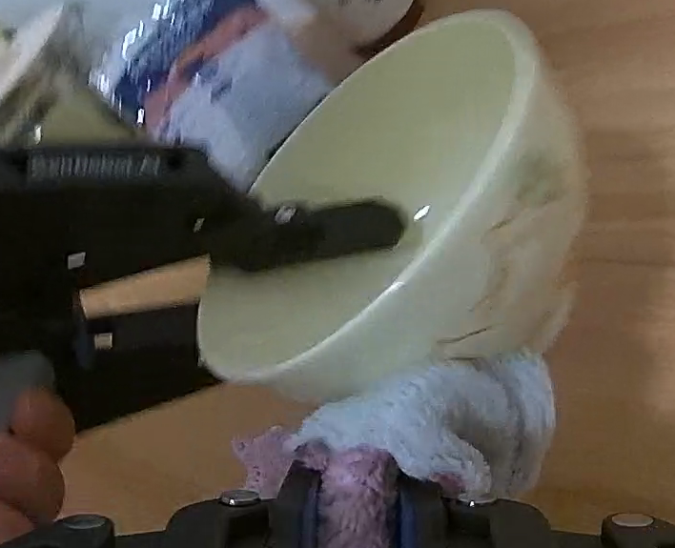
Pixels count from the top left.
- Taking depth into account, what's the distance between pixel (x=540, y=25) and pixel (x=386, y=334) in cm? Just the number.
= 32
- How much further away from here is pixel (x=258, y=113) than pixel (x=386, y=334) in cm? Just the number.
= 33
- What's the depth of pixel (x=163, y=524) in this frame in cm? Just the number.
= 37
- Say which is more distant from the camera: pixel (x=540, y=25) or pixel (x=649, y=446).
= pixel (x=540, y=25)
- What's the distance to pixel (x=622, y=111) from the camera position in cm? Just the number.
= 32
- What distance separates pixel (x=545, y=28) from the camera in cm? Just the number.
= 39
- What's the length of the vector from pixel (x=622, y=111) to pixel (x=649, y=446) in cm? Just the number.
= 17
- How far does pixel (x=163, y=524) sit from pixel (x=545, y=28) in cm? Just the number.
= 36
